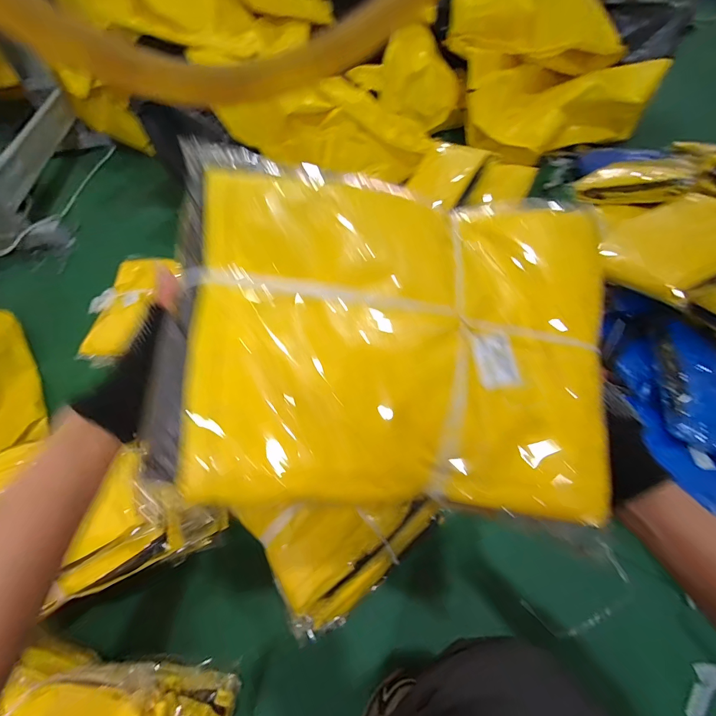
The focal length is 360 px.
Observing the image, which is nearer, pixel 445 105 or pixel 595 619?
pixel 595 619

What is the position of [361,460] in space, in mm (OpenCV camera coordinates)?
(3, 71, 247)

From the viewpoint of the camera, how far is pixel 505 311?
273 mm

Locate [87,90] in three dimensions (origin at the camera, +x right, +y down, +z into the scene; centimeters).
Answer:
(-114.3, -113.1, 151.4)

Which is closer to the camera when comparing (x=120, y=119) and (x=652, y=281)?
(x=652, y=281)

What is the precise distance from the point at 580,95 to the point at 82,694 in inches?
75.13

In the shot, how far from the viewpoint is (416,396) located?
0.800 feet

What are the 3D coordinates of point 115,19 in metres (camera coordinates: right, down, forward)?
(-0.824, -1.149, 1.213)

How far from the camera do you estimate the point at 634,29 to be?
4.751 ft

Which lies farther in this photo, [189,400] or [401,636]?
[401,636]

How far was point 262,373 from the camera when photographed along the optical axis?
9.10 inches

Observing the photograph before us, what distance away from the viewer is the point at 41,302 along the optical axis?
43.79 inches

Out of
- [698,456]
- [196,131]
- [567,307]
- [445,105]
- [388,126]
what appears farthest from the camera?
[445,105]

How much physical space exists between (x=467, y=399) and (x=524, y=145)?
1396 millimetres

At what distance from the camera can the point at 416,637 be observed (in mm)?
575

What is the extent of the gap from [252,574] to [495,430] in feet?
1.85

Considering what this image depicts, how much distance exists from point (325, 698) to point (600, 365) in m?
0.62

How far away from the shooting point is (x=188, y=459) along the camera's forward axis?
9.30 inches

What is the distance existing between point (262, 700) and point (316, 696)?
0.08 m

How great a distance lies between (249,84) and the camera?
3.467 feet

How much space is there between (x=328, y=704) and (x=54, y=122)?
2.04m

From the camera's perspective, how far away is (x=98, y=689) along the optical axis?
1.366ft

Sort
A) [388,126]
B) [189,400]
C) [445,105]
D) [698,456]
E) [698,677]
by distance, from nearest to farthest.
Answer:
[189,400], [698,677], [698,456], [388,126], [445,105]
